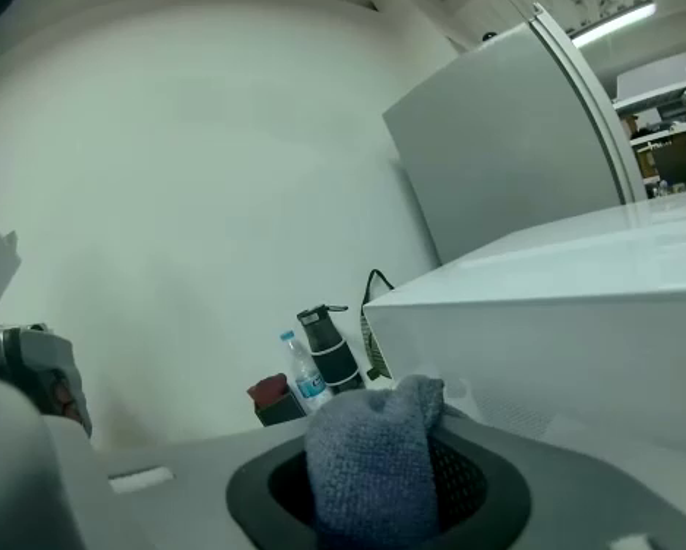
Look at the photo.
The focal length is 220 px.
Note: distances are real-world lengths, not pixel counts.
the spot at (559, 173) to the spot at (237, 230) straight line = 78 cm
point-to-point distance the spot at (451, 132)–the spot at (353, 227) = 39 cm
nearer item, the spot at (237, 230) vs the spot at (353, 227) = the spot at (237, 230)
